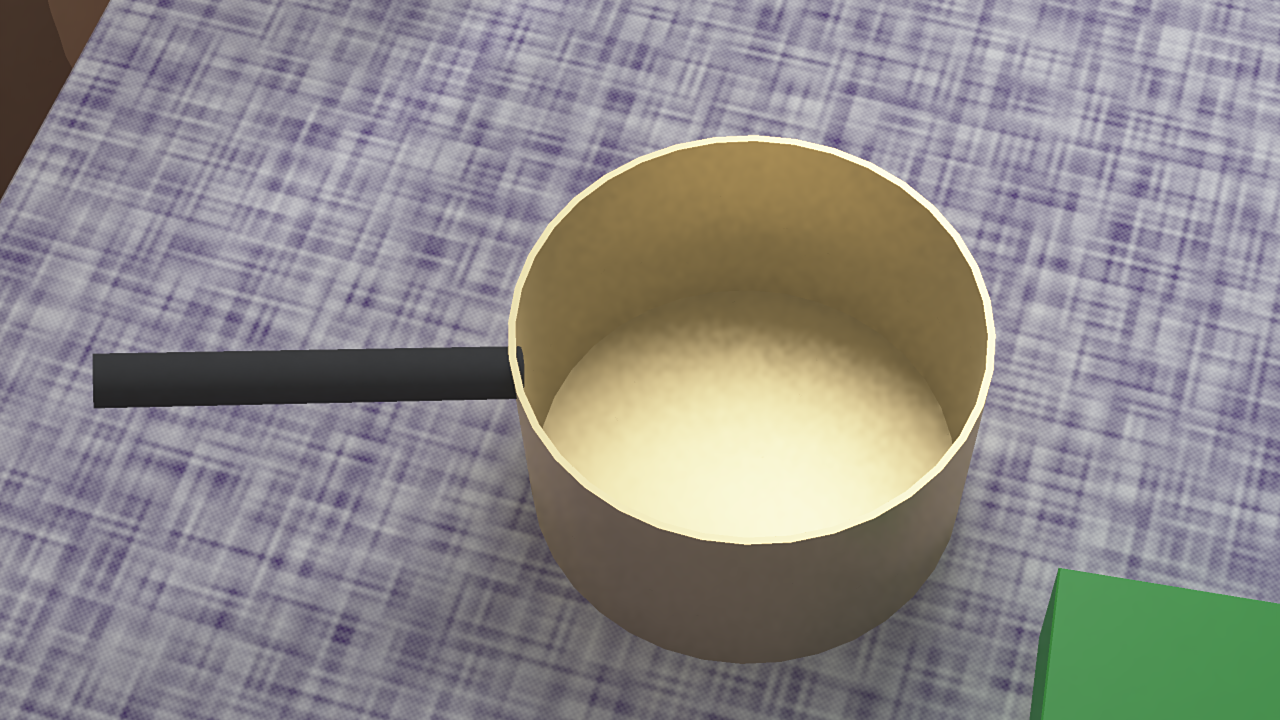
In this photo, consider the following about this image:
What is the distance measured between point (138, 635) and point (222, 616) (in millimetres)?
37

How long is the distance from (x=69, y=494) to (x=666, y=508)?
27.0 cm

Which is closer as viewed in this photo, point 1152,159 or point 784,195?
point 784,195

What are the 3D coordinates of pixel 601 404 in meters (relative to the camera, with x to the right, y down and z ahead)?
(-0.018, 0.020, 1.095)

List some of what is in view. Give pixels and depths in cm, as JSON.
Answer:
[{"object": "pot", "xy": [704, 392], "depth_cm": 109.7}]

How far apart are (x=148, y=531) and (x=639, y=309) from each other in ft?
0.807

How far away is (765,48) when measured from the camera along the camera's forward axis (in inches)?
47.65

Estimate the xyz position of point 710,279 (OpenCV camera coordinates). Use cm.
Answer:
(3.3, -3.8, 111.8)

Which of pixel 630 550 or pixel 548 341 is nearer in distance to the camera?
pixel 630 550

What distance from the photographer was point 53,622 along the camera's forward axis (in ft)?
3.429

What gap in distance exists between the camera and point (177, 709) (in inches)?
40.24

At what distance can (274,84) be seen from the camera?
1204 millimetres

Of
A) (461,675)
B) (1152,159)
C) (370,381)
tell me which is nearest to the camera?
(370,381)

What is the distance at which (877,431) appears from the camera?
1.084m

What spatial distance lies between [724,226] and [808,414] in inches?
3.69

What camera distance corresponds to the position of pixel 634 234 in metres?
1.068

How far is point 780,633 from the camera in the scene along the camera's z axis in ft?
3.291

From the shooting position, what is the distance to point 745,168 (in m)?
1.050
